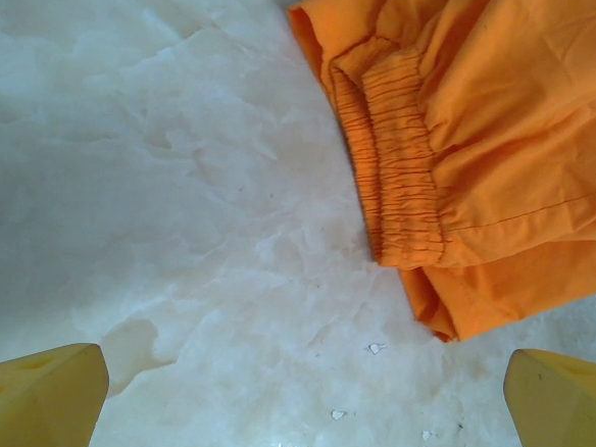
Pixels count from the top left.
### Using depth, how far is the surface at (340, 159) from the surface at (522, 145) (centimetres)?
12.1

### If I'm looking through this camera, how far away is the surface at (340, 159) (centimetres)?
29.7

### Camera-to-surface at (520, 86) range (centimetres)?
24.3

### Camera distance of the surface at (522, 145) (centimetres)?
25.5

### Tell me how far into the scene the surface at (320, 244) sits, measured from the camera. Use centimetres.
26.4

